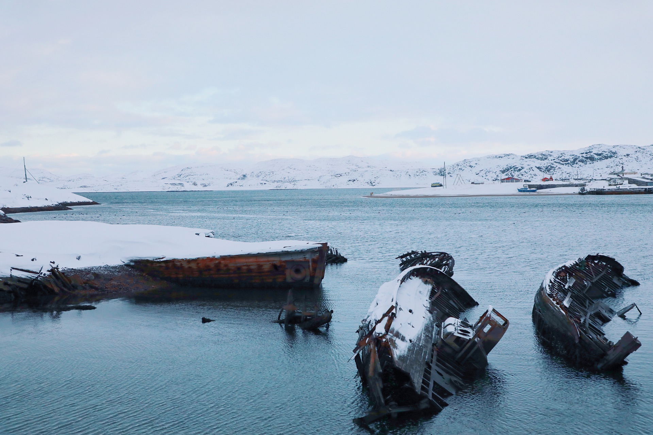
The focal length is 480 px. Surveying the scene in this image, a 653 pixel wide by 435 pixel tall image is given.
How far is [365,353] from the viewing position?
13234 millimetres

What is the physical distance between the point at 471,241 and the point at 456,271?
17.5 meters

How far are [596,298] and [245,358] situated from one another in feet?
64.2

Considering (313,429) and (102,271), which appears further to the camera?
(102,271)

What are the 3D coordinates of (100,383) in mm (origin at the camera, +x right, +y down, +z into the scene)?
(-6675, 4900, 14172)

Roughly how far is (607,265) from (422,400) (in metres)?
21.0

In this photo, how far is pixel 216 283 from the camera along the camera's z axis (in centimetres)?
2716

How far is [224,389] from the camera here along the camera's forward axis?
13.8m

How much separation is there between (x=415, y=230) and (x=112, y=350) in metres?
48.0

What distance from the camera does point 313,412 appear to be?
12.4 metres

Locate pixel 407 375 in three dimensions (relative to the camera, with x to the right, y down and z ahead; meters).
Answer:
(2.15, 4.15, 12.66)

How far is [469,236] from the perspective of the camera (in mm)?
53594

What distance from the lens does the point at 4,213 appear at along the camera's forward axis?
76.4 metres

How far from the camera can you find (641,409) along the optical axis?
1245 cm

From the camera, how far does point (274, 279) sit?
26.6m

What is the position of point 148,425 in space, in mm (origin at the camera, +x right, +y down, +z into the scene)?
(-4379, 5106, 11797)

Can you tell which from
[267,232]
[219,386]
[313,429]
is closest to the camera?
[313,429]

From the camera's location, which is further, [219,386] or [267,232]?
[267,232]

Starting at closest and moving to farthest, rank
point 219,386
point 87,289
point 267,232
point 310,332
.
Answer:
point 219,386 < point 310,332 < point 87,289 < point 267,232

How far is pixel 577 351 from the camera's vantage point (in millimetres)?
15789

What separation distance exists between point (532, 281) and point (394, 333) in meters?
17.4

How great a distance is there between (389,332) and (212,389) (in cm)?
532

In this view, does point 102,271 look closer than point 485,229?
Yes
